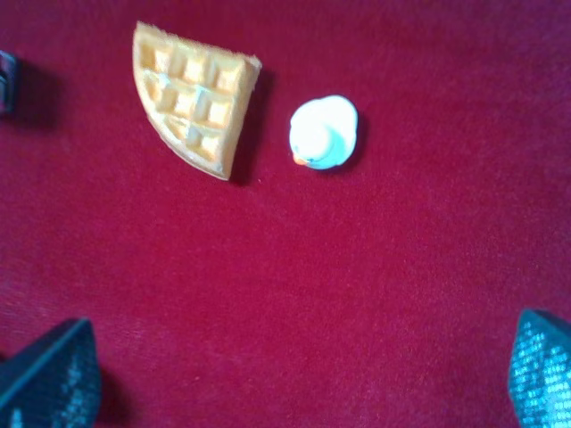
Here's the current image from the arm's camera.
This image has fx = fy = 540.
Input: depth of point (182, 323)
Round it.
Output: Roughly 39 cm
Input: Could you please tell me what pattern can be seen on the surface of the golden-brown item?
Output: It has a grid pattern of square indentations.
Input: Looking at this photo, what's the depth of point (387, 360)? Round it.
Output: Roughly 38 cm
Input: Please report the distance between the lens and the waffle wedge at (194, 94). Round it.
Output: Roughly 36 cm
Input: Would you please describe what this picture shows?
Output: A wedge of waffle and a small white object with a bit of orange rest on a deep red surface, with a dark object partly visible at the left edge and the gripper's blurry, teal-grey fingers in the lower corners.
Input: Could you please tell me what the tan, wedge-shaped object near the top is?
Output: It appears to be a piece of waffle.
